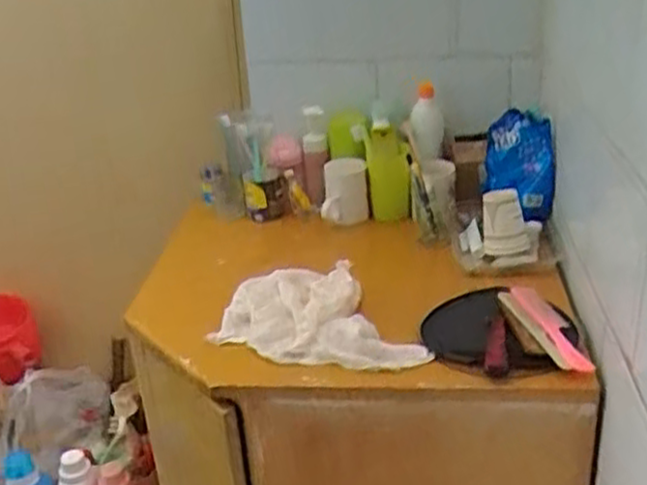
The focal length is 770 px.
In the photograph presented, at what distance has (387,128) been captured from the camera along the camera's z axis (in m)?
1.37

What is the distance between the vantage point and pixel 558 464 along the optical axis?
0.96 meters

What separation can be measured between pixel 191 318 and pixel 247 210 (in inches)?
9.47

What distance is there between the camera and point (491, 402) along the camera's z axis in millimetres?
924

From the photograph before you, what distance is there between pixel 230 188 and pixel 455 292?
0.48 m

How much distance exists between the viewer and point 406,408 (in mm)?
933

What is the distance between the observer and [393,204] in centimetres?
141.5

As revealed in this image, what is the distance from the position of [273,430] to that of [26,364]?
957mm

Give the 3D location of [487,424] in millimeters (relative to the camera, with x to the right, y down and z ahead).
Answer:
(201, 223, 938)

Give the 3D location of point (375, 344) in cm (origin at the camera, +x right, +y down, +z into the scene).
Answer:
(6.7, 13.0, 98.2)

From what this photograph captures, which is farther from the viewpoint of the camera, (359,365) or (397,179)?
(397,179)

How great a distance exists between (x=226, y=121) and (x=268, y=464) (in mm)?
748

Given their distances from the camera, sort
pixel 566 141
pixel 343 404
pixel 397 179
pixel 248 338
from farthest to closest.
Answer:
pixel 397 179, pixel 566 141, pixel 248 338, pixel 343 404

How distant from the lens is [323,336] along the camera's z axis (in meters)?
0.99

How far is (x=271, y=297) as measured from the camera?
1095mm

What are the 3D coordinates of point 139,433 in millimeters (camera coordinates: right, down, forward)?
(-413, 429, 1745)

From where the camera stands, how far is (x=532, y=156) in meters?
1.27

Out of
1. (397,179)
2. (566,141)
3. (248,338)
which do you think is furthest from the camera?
(397,179)

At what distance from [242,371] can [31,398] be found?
895mm

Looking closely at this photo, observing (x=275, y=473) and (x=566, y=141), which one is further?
(x=566, y=141)

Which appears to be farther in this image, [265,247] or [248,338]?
[265,247]

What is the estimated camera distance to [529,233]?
124.1cm

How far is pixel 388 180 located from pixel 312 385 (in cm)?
52.2
